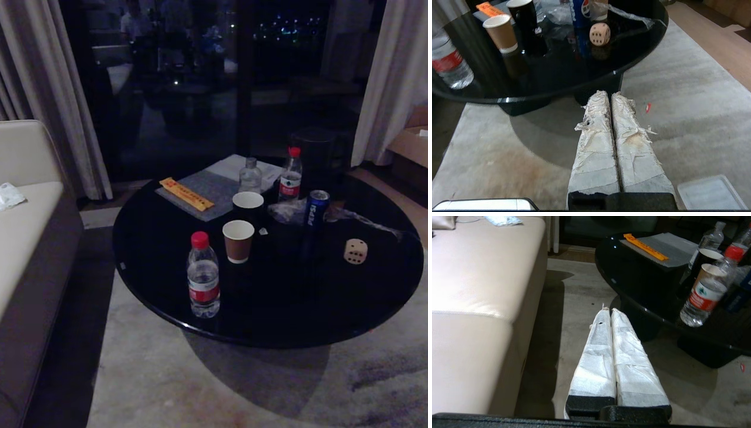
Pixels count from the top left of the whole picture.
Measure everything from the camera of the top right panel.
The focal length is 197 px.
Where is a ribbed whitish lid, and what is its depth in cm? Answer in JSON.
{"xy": [711, 192], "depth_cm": 68.1}
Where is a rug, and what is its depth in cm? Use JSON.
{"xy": [701, 101], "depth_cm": 96.6}
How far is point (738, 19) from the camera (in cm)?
144.3
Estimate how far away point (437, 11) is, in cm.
147.8
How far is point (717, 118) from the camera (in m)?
0.882
